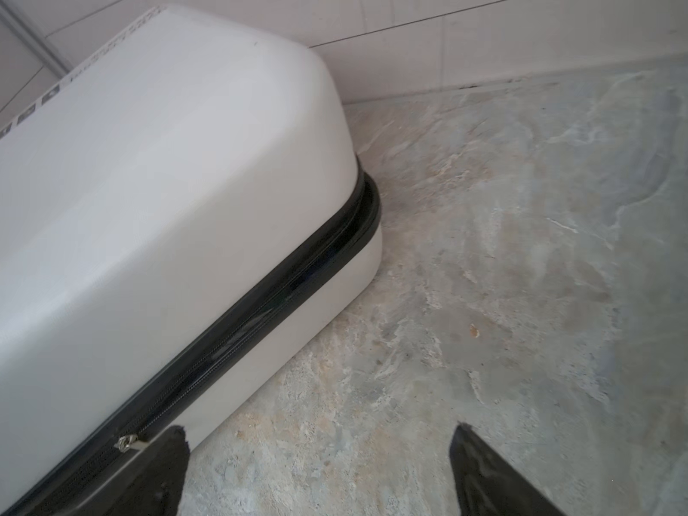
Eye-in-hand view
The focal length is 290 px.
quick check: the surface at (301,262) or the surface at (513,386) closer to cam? Of the surface at (301,262) and the surface at (513,386), the shallower in depth is the surface at (301,262).
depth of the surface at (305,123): Looking through the camera, the surface at (305,123) is about 15.9 cm away.
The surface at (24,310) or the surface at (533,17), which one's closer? Of the surface at (533,17) and the surface at (24,310), nearest the camera position is the surface at (24,310).
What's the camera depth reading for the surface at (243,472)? As far as I can tell, the surface at (243,472) is 25.4 cm from the camera.
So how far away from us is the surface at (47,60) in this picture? The depth of the surface at (47,60) is 55.7 cm.
